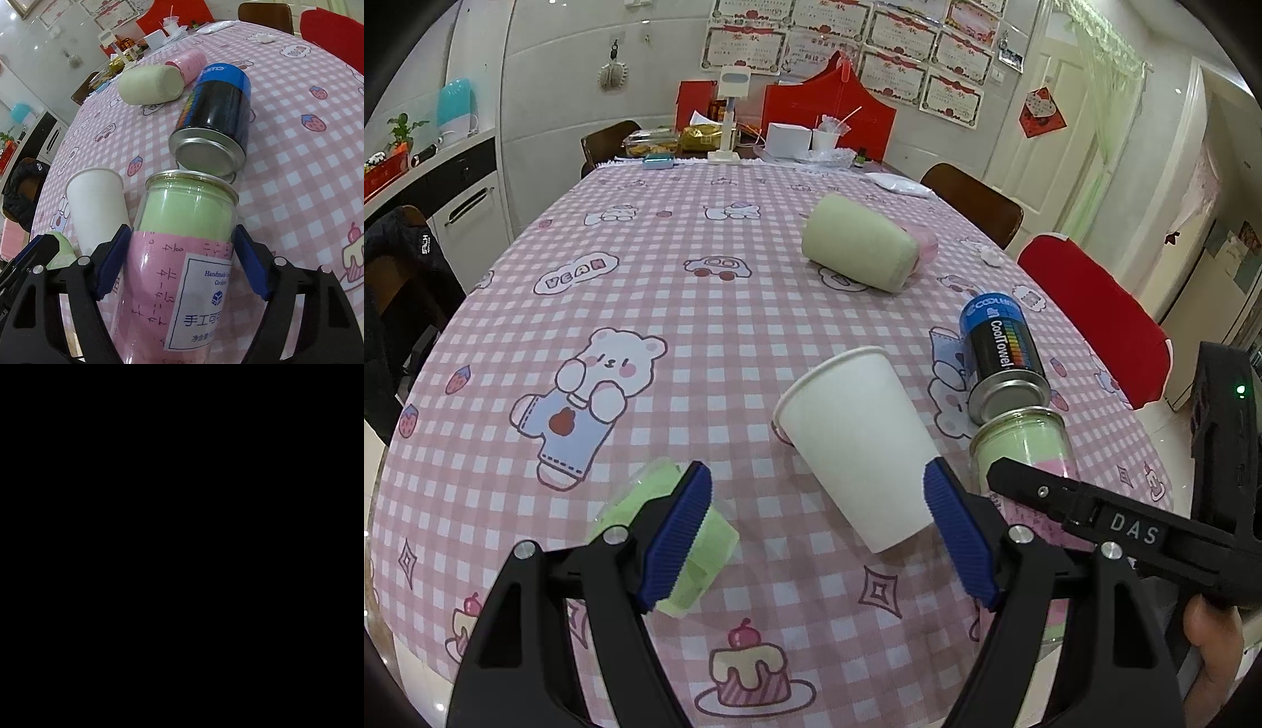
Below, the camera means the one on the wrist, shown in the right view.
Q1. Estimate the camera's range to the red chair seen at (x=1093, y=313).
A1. 54.5 centimetres.

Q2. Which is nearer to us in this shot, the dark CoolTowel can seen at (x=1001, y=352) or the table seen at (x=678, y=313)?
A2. The dark CoolTowel can sits closer.

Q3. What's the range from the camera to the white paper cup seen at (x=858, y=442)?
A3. 15.0 centimetres from the camera.

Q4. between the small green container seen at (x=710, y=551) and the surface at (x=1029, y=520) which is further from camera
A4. The surface at (x=1029, y=520) is further.

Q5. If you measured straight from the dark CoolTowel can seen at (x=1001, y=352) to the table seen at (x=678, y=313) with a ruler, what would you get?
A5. That's roughly 25.2 centimetres.

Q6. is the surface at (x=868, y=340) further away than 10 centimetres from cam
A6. Yes

